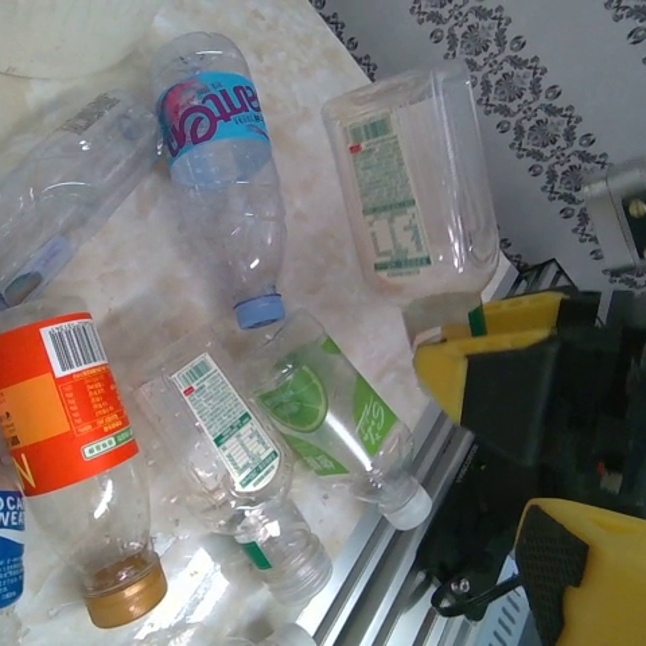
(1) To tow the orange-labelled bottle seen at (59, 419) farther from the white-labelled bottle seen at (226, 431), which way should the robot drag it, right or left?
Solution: Left
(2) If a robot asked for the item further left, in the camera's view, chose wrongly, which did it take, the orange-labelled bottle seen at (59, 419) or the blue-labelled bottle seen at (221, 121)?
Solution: The blue-labelled bottle
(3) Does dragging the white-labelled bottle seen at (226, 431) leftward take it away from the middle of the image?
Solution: Yes
